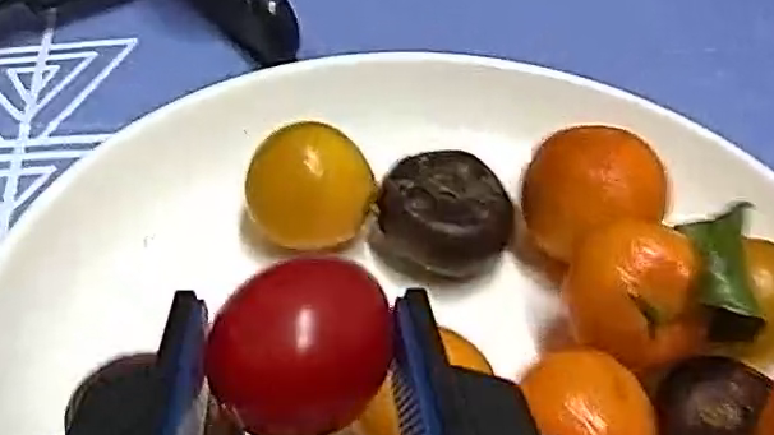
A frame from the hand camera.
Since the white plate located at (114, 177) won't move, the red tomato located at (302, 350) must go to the left in the image to meet it.
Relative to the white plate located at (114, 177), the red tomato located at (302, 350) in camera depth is closer.
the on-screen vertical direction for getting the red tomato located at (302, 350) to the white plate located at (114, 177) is up
